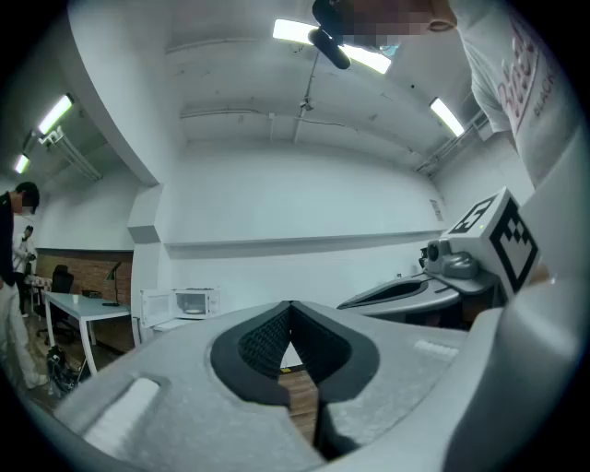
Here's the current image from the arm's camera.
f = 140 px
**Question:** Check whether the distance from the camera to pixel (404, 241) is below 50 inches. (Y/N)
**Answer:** N

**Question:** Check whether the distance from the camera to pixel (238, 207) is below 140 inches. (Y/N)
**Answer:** Y

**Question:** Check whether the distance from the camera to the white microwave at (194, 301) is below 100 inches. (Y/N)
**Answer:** Y

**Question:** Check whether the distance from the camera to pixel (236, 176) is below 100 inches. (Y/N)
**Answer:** Y

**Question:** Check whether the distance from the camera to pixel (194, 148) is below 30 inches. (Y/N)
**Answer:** N

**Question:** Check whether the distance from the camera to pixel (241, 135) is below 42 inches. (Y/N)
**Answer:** N

